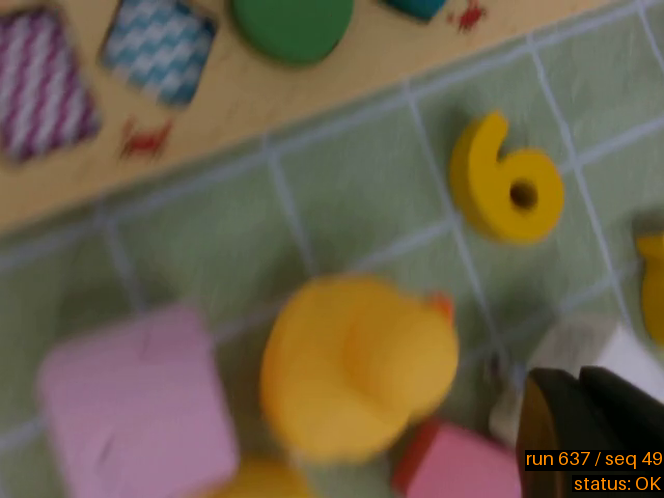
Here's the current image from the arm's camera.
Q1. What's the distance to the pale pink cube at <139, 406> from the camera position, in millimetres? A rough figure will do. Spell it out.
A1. one hundred forty-six millimetres

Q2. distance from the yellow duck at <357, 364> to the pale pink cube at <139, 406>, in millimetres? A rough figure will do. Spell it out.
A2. fifty-three millimetres

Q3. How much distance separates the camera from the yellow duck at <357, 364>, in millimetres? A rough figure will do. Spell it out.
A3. one hundred sixty millimetres

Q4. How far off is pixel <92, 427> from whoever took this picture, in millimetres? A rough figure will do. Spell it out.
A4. one hundred forty-three millimetres

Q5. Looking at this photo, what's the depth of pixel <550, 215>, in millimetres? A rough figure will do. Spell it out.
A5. two hundred seven millimetres

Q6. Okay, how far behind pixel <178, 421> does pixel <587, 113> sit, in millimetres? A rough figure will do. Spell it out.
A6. seventy-nine millimetres

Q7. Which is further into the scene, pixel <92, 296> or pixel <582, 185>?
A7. pixel <582, 185>

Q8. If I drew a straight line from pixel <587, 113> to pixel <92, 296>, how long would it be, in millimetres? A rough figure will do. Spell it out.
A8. one hundred seventy-seven millimetres

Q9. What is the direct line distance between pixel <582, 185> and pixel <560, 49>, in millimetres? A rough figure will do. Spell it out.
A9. forty-nine millimetres

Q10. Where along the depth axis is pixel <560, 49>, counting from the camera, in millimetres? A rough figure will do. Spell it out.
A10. two hundred twenty-six millimetres

